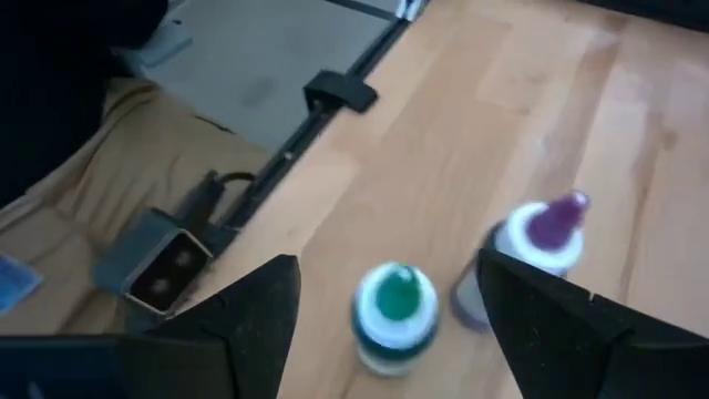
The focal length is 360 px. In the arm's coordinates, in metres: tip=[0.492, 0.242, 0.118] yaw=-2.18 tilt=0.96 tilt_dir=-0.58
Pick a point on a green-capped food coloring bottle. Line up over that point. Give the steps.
Green-capped food coloring bottle: at (393, 310)
Going straight down, the gripper lands at: (393, 264)
Error right in the image ≈ 0.000 m
Error up in the image ≈ -0.011 m
Image right, in the arm's axes = (cos(yaw), sin(yaw)) = (cos(-2.18), sin(-2.18)) = (-0.572, -0.820)
Image up, in the arm's axes = (-sin(yaw), cos(yaw)) = (0.820, -0.572)
Move = error right × image right + error up × image up = 0.000 × (-0.572, -0.820) + (-0.011) × (0.820, -0.572) = (-0.009, 0.006) m
New position = tip + move = (0.492, 0.242) + (-0.009, 0.006) = (0.483, 0.248) m
Length of the move = √((-0.009)² + 0.006²) = 0.011 m
Lined up before the move (within 0.02 m)? 0.011 < 0.02, so yes
